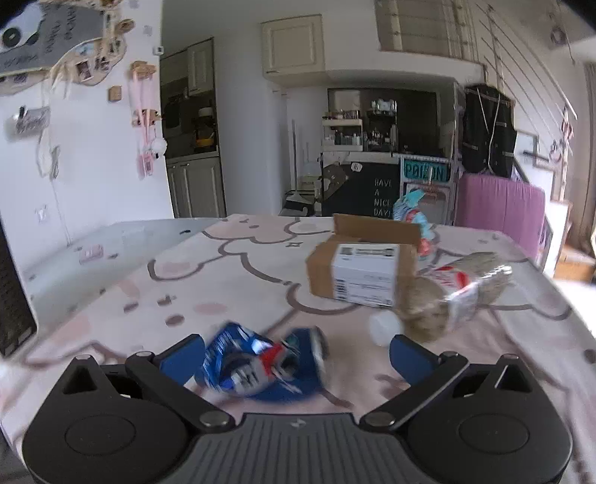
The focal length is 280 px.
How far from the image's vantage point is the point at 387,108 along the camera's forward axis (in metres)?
1.830

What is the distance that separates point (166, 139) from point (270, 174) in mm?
1525

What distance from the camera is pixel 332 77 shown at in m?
1.925

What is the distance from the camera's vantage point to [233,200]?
234.3 centimetres

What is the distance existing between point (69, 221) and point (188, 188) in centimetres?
179.7

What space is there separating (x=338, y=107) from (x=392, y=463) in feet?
8.257

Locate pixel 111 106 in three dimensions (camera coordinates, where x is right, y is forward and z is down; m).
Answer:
(-0.697, 0.801, -0.538)

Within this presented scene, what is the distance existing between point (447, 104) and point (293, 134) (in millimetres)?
1352

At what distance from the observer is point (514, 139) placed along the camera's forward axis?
1.461 metres

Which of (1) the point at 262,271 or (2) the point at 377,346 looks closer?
(2) the point at 377,346

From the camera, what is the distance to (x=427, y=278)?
0.864ft

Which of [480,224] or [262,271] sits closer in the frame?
[262,271]

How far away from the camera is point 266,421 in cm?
5.7

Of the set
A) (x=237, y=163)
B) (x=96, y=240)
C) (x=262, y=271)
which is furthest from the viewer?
(x=237, y=163)

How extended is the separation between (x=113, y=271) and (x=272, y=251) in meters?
0.331

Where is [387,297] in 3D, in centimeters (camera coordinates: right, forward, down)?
(10.4, 30.7, 6.2)

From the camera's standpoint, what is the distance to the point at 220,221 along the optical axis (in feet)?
2.219

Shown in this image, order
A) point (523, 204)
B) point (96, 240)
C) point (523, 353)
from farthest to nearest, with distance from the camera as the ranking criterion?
point (523, 204), point (96, 240), point (523, 353)

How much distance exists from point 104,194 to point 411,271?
1.019 m

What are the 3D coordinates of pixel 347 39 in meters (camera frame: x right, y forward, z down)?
(0.346, 1.601, -1.463)

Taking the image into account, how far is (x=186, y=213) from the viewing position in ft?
8.280

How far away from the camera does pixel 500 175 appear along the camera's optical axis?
1.594m

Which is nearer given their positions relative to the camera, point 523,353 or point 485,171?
point 523,353
